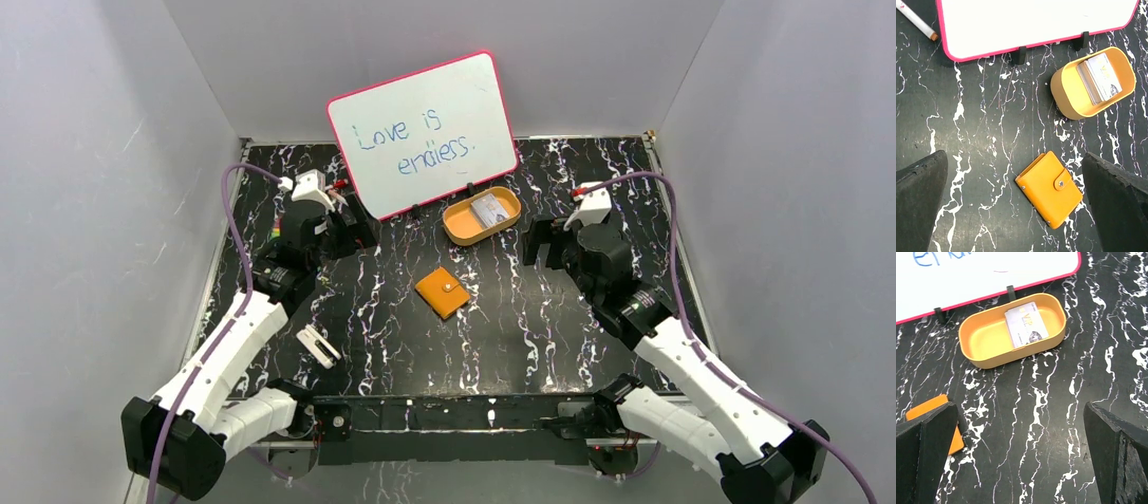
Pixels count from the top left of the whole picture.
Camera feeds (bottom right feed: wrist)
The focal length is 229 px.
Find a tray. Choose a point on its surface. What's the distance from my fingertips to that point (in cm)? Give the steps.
Where the fingertips would meet: at (1018, 407), depth ≈ 14.9 cm
Tray: at (989, 359), depth ≈ 38.6 cm
Ahead = object depth - fingertip depth = 38.6 - 14.9 = 23.7 cm
Right of the fingertips ≈ -6.3 cm
Down from the fingertips ≈ -5.3 cm
Straight-line distance = √(ahead² + right² + down²) = √(23.7² + (-6.3)² + (-5.3)²) = 25.1 cm
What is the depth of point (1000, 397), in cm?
40.0
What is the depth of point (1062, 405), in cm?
37.9
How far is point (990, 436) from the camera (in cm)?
37.6
